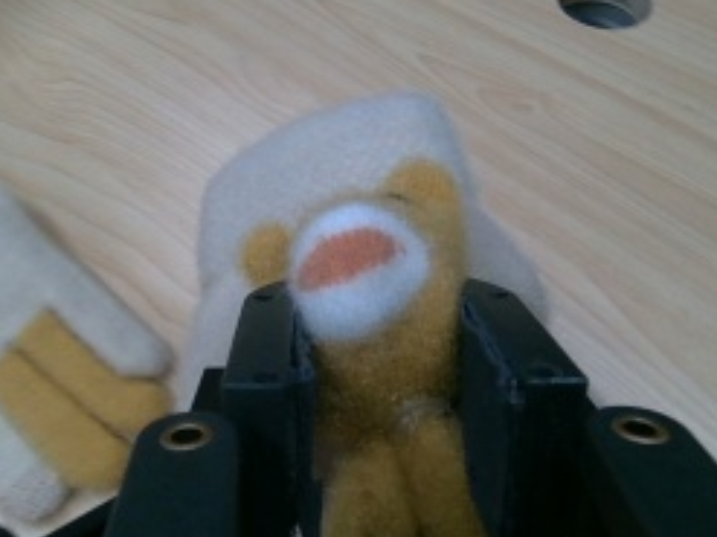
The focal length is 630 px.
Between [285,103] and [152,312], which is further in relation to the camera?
[285,103]

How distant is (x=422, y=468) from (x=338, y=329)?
0.87 inches

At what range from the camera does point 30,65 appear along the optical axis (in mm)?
331

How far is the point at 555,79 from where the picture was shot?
320mm

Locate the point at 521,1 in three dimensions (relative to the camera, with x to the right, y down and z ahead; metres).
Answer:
(0.088, -0.146, 0.354)

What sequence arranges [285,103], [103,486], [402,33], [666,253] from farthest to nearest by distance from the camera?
1. [402,33]
2. [285,103]
3. [666,253]
4. [103,486]

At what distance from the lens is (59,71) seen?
1.079ft

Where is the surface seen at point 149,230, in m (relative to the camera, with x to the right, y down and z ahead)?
(-0.091, -0.016, 0.270)

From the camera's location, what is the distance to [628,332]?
0.807 feet

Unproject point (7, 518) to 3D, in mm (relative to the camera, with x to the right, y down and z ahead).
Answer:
(-119, 84, 203)

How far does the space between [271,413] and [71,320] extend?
18.3cm

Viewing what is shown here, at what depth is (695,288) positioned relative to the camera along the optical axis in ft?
0.842

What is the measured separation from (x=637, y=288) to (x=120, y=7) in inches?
12.24

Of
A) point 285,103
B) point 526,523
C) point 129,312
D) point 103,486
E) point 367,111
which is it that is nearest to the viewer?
point 526,523

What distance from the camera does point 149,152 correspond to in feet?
0.969

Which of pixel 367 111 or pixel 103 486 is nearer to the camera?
pixel 367 111

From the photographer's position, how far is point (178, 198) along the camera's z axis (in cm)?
28.0

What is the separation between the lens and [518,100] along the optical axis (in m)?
0.312

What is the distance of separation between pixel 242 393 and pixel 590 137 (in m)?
0.268

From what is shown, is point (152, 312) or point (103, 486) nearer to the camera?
point (103, 486)

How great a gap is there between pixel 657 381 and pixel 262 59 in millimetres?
240

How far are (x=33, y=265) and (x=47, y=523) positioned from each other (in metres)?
0.094

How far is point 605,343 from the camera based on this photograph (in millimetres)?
243
